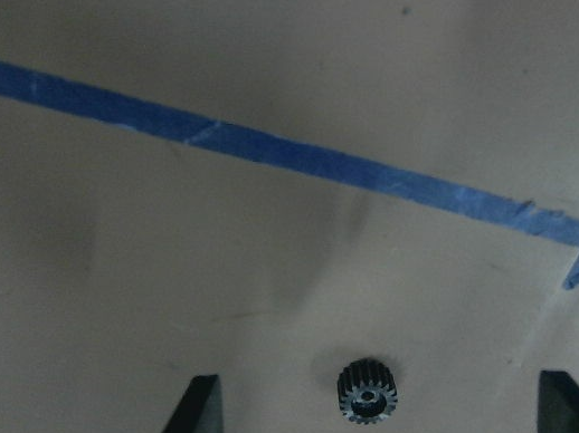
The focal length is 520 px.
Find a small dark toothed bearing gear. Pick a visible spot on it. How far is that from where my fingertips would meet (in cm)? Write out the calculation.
Where the fingertips would meet: at (376, 384), depth: about 16.0 cm
Small dark toothed bearing gear: at (367, 385), depth: about 18.7 cm
Forward = object depth - fingertip depth = 18.7 - 16.0 = 2.7 cm
Right of the fingertips: about -0.1 cm
Down from the fingertips: about 1.0 cm
Distance = sqrt(forward^2 + right^2 + down^2) = sqrt(2.7^2 + (-0.1)^2 + 1.0^2) = 2.9 cm
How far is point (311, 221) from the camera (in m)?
0.170
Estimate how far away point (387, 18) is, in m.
0.146
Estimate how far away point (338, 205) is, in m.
0.168
